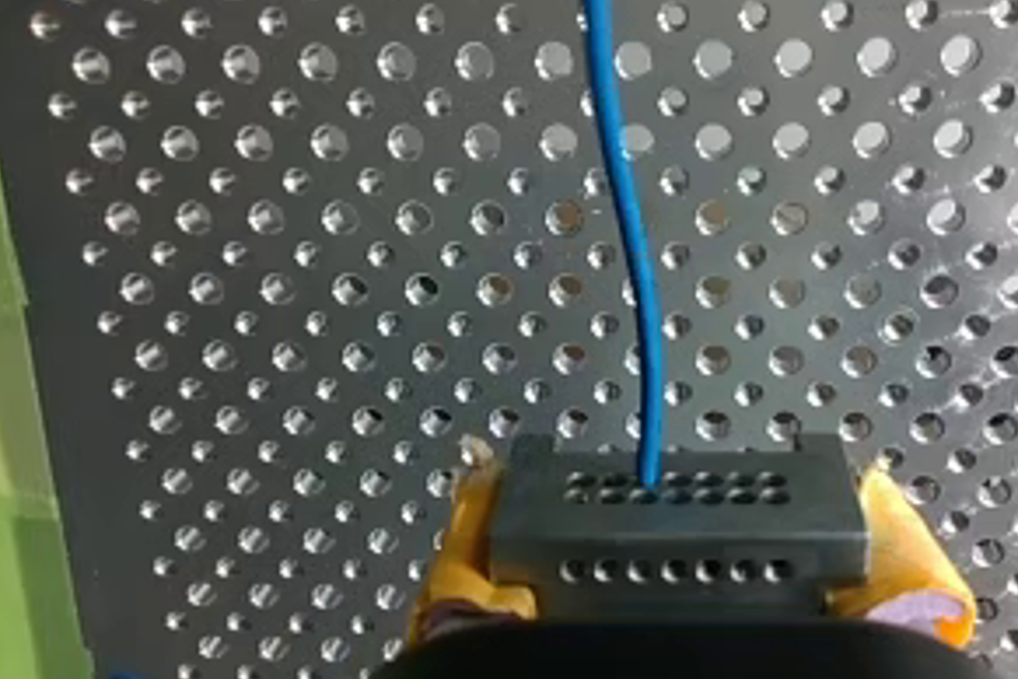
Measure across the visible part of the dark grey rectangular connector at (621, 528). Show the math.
Actual size: about 4.1 cm
Edges: (490, 530), (861, 525)
Size in the image = sqrt((861 - 490)^2 + (530 - 525)^2) = 371 px
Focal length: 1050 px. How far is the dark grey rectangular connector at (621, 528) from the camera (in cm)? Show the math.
Distance = focal length * actual size / size in the image = 1050 * 4.1 / 371 = 11.6 cm
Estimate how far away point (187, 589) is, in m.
0.33
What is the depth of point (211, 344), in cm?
30.0
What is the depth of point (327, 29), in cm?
26.5
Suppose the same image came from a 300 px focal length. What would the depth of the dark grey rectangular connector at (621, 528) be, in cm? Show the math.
Distance = focal length * actual size / size in the image = 300 * 4.1 / 371 = 3.3 cm
